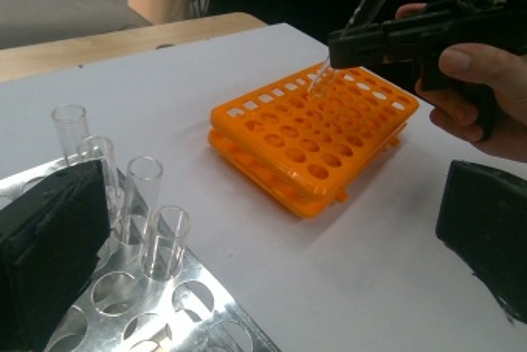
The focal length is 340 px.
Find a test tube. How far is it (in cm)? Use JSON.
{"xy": [68, 115], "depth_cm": 16.2}
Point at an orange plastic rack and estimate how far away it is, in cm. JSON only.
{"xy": [299, 141], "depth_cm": 28.9}
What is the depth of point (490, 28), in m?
0.21
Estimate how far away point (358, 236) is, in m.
0.29
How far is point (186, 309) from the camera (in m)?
0.14
